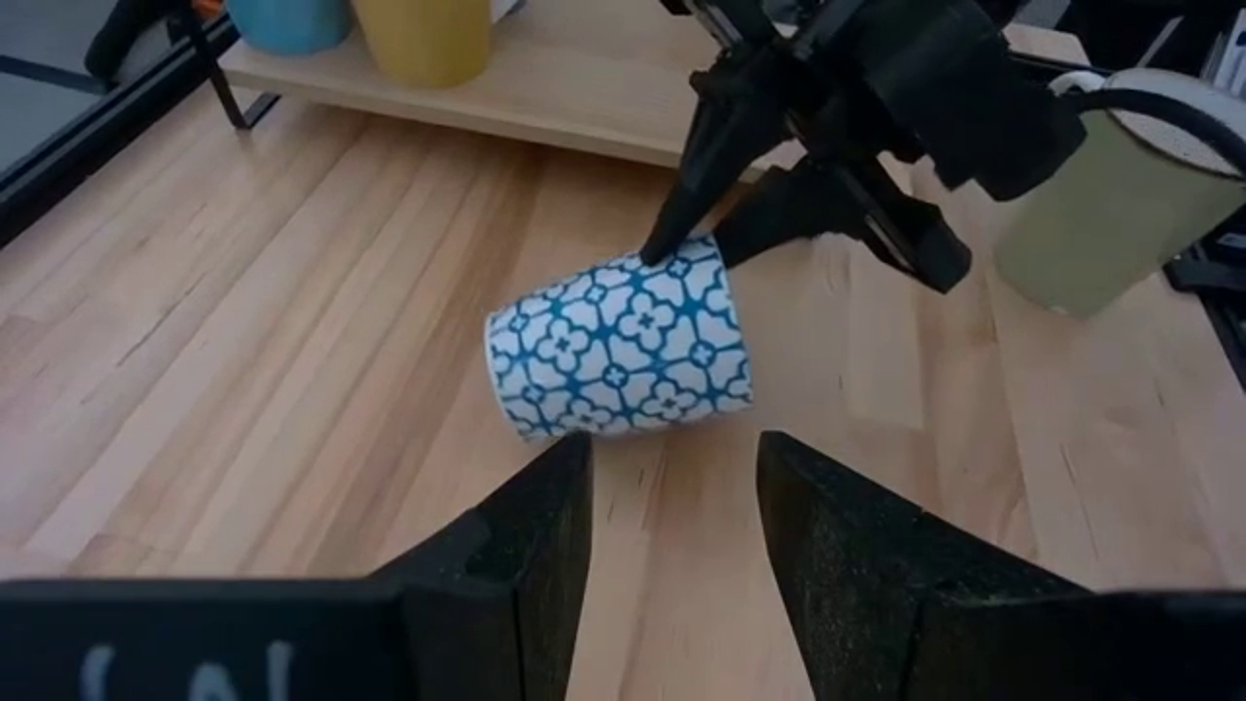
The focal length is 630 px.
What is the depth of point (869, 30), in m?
0.21
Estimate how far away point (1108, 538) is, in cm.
31.2
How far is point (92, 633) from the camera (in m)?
0.03
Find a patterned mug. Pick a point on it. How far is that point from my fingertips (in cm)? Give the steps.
Where the fingertips would meet: pixel (685, 467), depth ≈ 11.0 cm
Patterned mug: pixel (616, 357), depth ≈ 25.6 cm
Forward = object depth - fingertip depth = 25.6 - 11.0 = 14.6 cm
Right of the fingertips ≈ -1.5 cm
Down from the fingertips ≈ -1.9 cm
Straight-line distance = √(forward² + right² + down²) = √(14.6² + (-1.5)² + (-1.9)²) = 14.8 cm
